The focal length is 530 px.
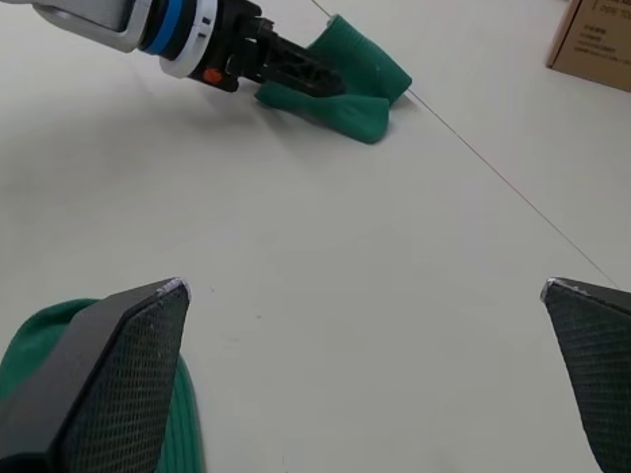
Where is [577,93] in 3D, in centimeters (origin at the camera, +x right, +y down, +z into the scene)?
(25.4, -13.8, 50.9)

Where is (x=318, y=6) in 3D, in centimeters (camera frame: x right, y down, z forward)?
(0.3, -25.4, 58.5)

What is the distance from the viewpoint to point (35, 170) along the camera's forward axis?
33.0 cm

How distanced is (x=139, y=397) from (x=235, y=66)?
325 millimetres

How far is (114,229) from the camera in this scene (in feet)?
0.992

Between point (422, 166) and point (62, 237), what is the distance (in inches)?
9.39

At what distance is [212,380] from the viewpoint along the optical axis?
23.6 centimetres

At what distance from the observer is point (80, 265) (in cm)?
28.1

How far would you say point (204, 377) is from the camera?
0.777 feet

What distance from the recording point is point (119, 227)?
11.95 inches

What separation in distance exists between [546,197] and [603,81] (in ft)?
0.786

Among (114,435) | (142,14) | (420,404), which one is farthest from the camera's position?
(142,14)

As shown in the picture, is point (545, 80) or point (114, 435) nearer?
point (114, 435)

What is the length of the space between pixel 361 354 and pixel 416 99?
273mm

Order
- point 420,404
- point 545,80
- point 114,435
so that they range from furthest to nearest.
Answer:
1. point 545,80
2. point 420,404
3. point 114,435

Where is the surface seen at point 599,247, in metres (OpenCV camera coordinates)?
(0.184, 0.007, 0.340)

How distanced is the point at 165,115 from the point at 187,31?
69mm

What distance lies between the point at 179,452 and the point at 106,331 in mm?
151

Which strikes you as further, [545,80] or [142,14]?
[545,80]

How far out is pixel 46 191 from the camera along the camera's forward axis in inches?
12.55

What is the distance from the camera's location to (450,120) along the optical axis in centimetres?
43.7

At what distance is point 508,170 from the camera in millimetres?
393

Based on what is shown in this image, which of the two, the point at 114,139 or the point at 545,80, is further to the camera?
the point at 545,80
